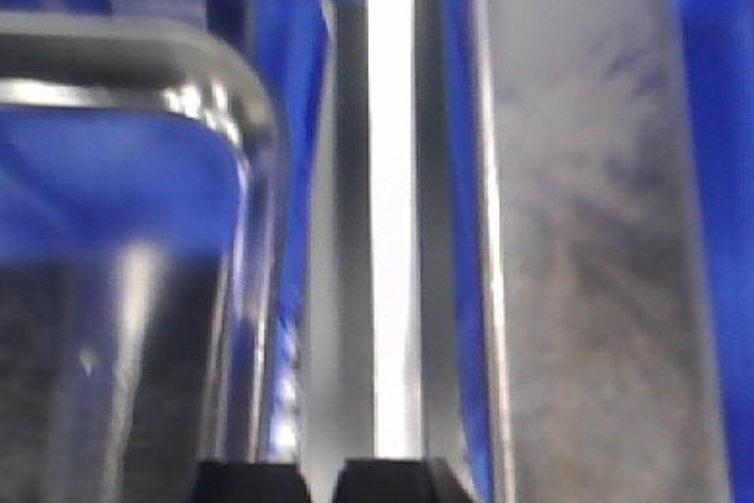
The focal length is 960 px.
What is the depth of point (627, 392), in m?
0.190
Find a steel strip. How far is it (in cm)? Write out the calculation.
Location: (577, 280)
Opposite edges: (503, 290), (703, 272)
Size in the image = sqrt((703 - 503)**2 + (290 - 272)**2) = 201 px
True size ~ 3.9 cm
Distance from the camera = focal length * true size / size in the image = 960 * 3.9 / 201 = 18.6 cm
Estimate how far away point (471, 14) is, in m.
0.212
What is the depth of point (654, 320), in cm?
19.4
